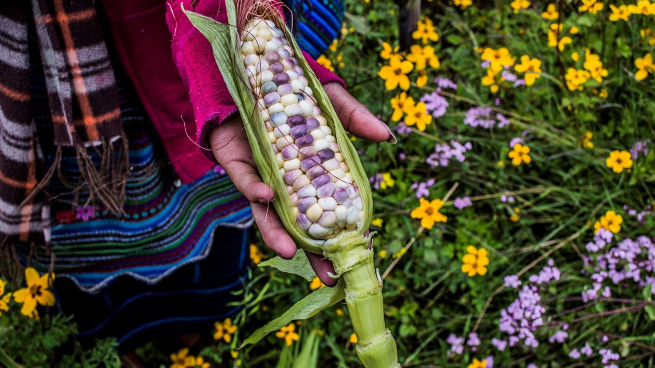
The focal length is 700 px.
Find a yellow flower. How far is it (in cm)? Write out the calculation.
Pixel: (34, 292)
Opposite edges: (24, 314), (47, 273)
Apparent size = √((47 − 24)² + (314 − 273)²) = 47 px
Physical size ≈ 4.7 cm
Depth = focal length × physical size / apparent size = 700 × 4.7 / 47 = 70.0 cm
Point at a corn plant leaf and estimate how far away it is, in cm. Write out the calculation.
Pixel: (301, 311)
Opposite edges: (239, 347), (343, 287)
Apparent size = √((343 − 239)² + (347 − 287)²) = 120 px
Physical size ≈ 8.7 cm
Depth = focal length × physical size / apparent size = 700 × 8.7 / 120 = 50.7 cm
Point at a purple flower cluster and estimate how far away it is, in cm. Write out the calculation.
Pixel: (522, 317)
Opposite edges: (516, 343), (532, 284)
Apparent size = √((532 − 516)² + (343 − 284)²) = 61 px
Physical size ≈ 6.3 cm
Depth = focal length × physical size / apparent size = 700 × 6.3 / 61 = 72.3 cm
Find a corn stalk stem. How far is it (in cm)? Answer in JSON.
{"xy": [368, 314], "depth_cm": 46.8}
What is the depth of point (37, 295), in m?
0.704
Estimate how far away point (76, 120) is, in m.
0.589
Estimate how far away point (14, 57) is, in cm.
56.1
